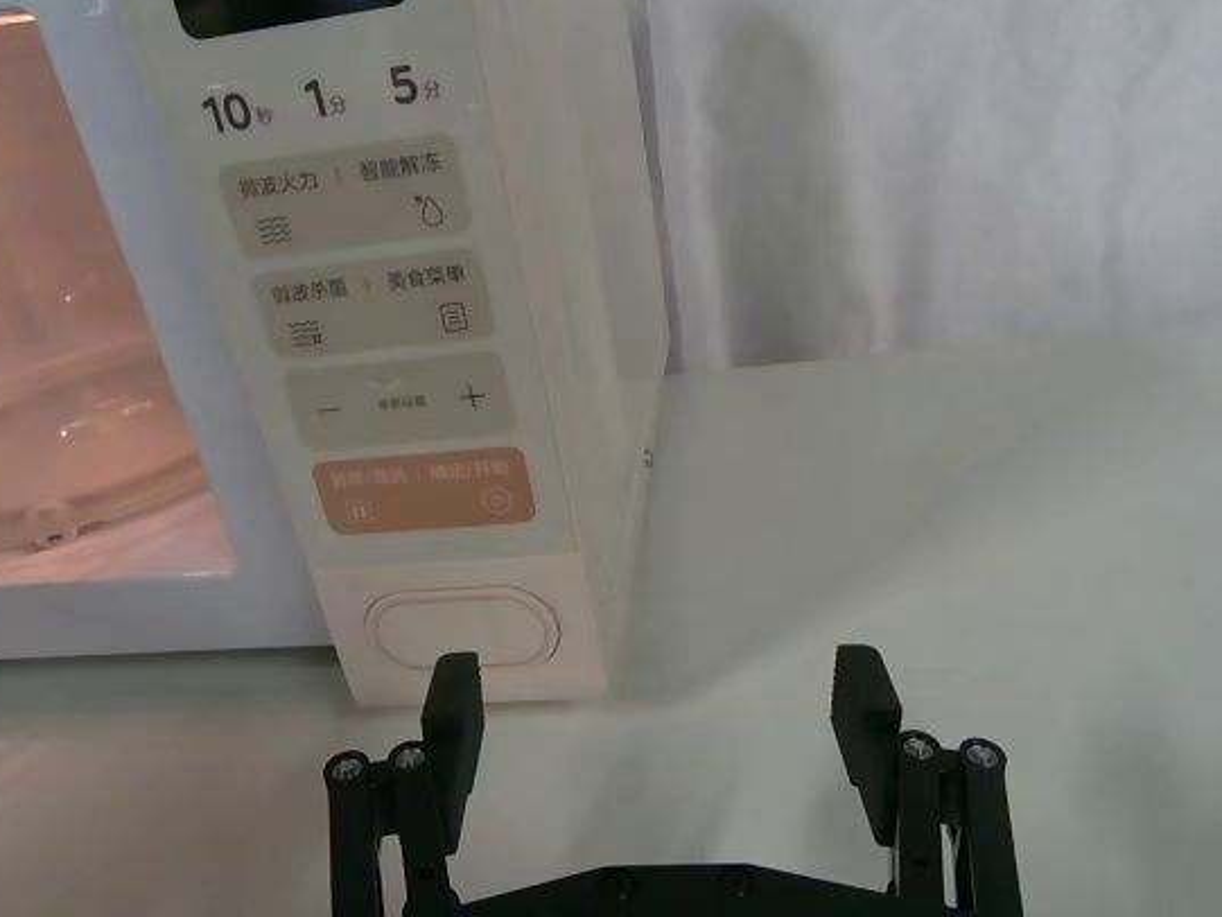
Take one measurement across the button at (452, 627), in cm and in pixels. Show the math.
True size: about 5.6 cm
Endpoints: (367, 629), (556, 625)
Size in the image = sqrt((556 - 367)^2 + (629 - 625)^2) = 189 px
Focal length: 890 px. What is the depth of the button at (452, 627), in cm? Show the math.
Distance from the camera = focal length * true size / size in the image = 890 * 5.6 / 189 = 26.4 cm
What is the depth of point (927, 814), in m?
0.138
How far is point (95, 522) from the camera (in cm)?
33.3
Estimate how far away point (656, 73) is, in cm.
50.9
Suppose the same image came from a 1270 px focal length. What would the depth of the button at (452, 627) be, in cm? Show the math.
Distance from the camera = focal length * true size / size in the image = 1270 * 5.6 / 189 = 37.6 cm
